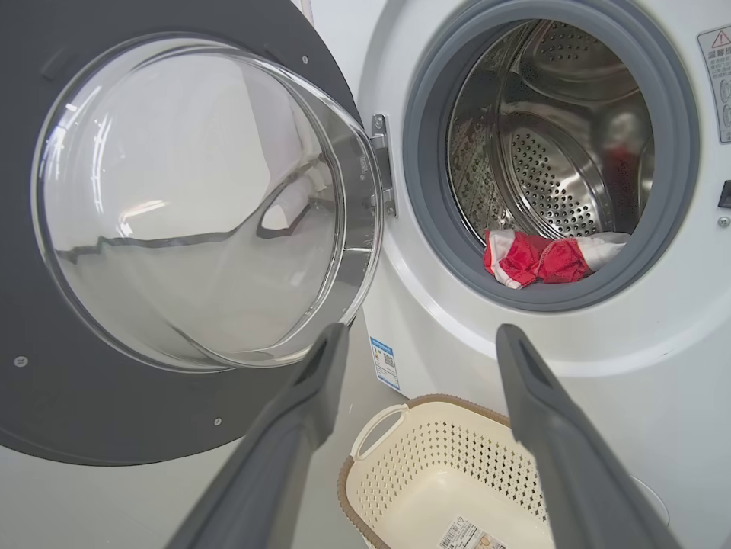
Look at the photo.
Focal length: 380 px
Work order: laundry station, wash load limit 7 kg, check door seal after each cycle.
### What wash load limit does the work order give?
The work order gives a wash load limit of 7 kg.

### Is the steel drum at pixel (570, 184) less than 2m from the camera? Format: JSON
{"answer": true}

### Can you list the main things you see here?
A front-loading washing machine with its door open, some red and white fabric, a cream basket and two gray gripper fingers.

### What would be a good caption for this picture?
Gripper reaching toward an open washer

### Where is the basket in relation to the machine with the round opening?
On the floor in front of it

